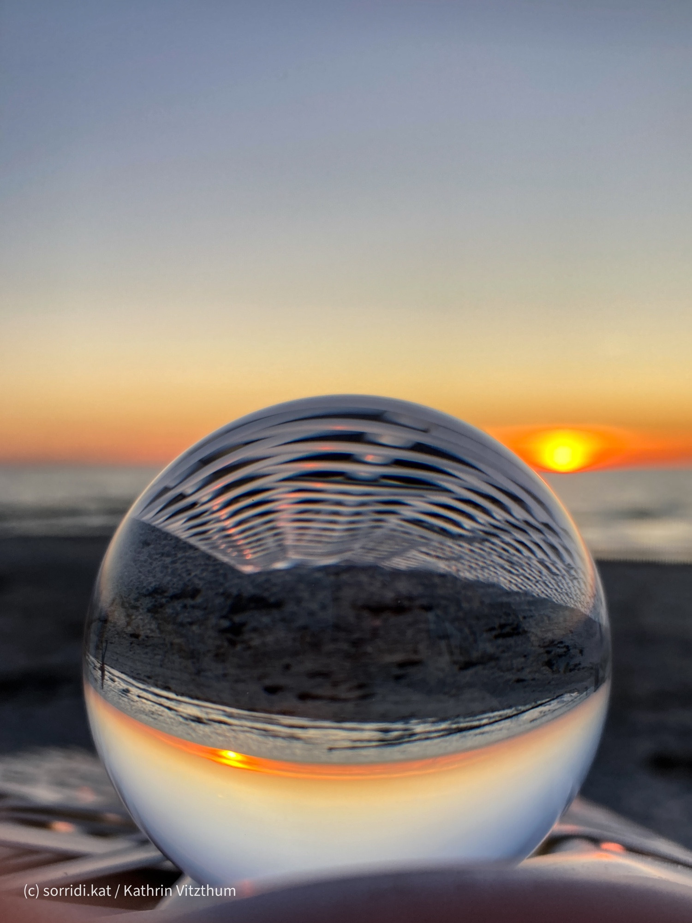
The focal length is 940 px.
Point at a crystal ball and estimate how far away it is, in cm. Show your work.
Location: (346, 647)
Opposite edges: (87, 676), (604, 617)
Size in pixels = √((604 - 87)² + (676 - 617)²) = 520 px
True size ≈ 7.9 cm
Depth = focal length · true size / size in pixels = 940 · 7.9 / 520 = 14.3 cm
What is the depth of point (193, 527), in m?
0.150
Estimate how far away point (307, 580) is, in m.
0.141
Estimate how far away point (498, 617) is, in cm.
14.3
